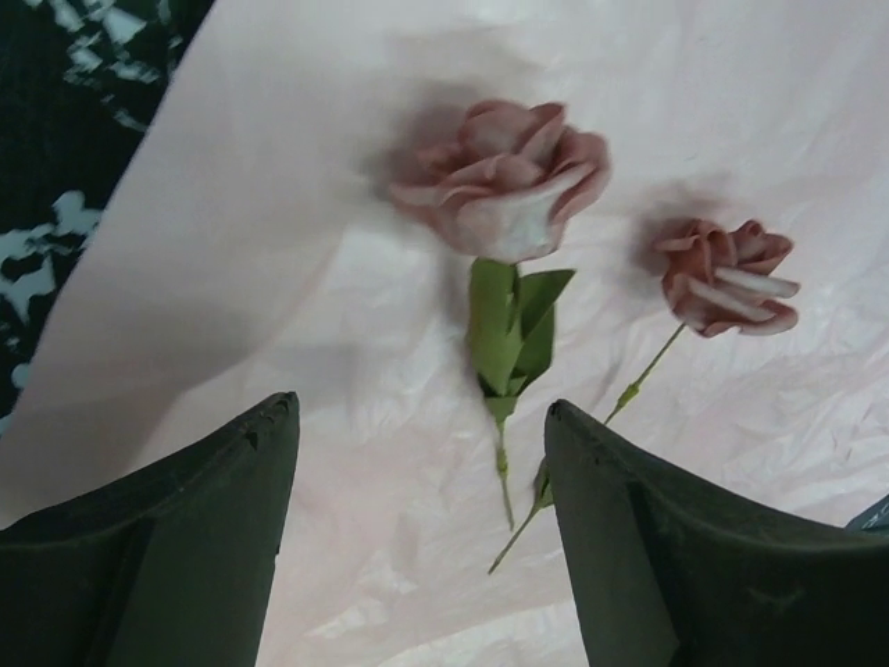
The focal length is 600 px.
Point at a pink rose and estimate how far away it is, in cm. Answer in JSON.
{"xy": [518, 173], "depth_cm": 13.5}
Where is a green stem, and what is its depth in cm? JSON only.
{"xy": [628, 395], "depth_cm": 25.8}
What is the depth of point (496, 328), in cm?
18.0
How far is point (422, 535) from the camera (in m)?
0.28
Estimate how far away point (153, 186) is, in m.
0.12
